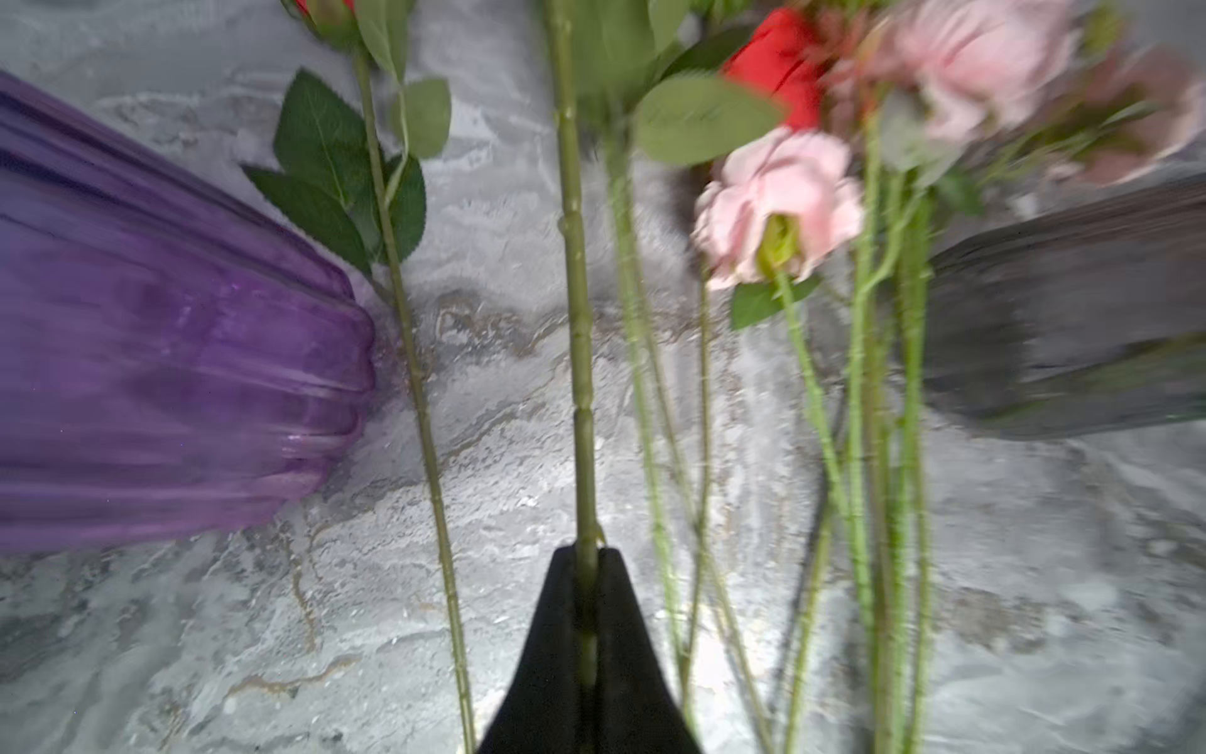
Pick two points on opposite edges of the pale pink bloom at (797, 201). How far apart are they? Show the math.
Actual size ≈ 7.0 cm
Endpoints: (696, 213), (861, 195)
Apparent size = √((861 − 696)² + (213 − 195)²) = 166 px
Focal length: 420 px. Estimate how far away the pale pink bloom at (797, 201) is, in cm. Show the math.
Distance = focal length × actual size / apparent size = 420 × 7.0 / 166 = 17.7 cm
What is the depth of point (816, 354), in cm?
22.9
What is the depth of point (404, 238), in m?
0.20
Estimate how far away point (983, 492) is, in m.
0.23
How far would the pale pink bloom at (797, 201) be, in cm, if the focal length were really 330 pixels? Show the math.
Distance = focal length × actual size / apparent size = 330 × 7.0 / 166 = 13.9 cm
